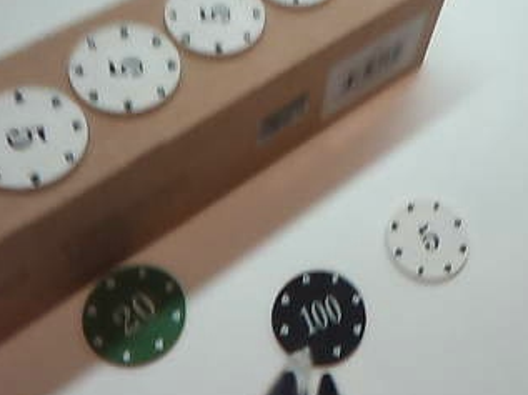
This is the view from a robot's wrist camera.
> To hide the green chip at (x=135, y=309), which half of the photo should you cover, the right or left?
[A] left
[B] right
A
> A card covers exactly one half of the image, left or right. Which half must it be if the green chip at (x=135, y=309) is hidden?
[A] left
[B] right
A
